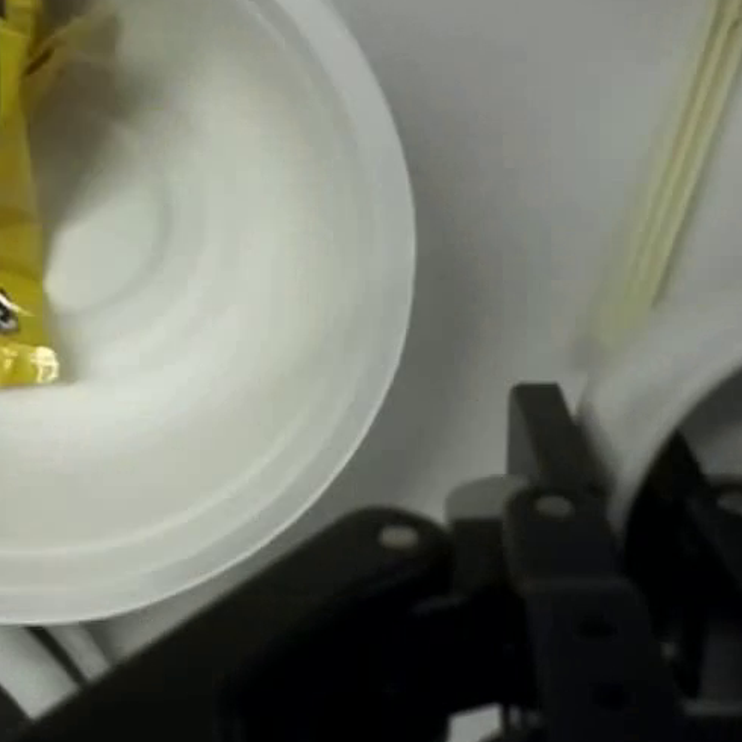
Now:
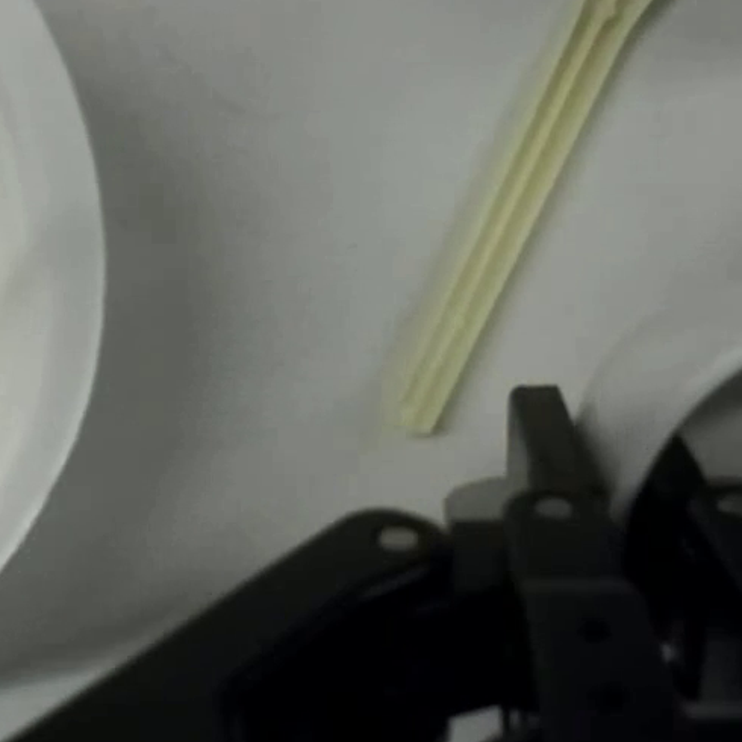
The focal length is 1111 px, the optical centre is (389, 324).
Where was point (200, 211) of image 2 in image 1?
[449, 198]
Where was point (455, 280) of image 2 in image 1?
[639, 227]
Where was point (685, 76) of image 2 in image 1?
out of view
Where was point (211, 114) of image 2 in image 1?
[452, 126]
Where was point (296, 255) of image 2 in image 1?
[519, 222]
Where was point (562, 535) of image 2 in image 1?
on the gripper
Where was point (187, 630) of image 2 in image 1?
on the gripper
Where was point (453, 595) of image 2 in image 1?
on the gripper
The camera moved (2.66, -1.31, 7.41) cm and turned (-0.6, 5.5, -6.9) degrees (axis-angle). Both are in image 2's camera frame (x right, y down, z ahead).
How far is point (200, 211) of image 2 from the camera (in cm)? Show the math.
Same point in image 1: (449, 198)
Lens distortion: small
With the camera's turn undone = (449, 198) rotated by (0.6, -5.5, 6.9) degrees = (358, 188)
Disparity in x = 358 - 200 = 158 px
Pixels from centre = 358 - 389 = -31 px
Depth = (focal length × move right - pixels from centre × move ahead) / disparity = (1111 × 2.66 - (-31) × 7.41) / 158 = (2955.26 - (-229.71)) / 158 = 3184.97 / 158 = 20.2 cm
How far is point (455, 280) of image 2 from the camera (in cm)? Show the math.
Same point in image 1: (639, 227)
Lens distortion: small
With the camera's turn undone = (639, 227) rotated by (0.6, -5.5, 6.9) degrees = (540, 241)
Disparity in x = 540 - 455 = 85 px
Pixels from centre = 540 - 389 = 151 px
Depth = (focal length × move right - pixels from centre × move ahead) / disparity = (1111 × 2.66 - 151 × 7.41) / 85 = (2955.26 - 1118.91) / 85 = 1836.35 / 85 = 21.6 cm
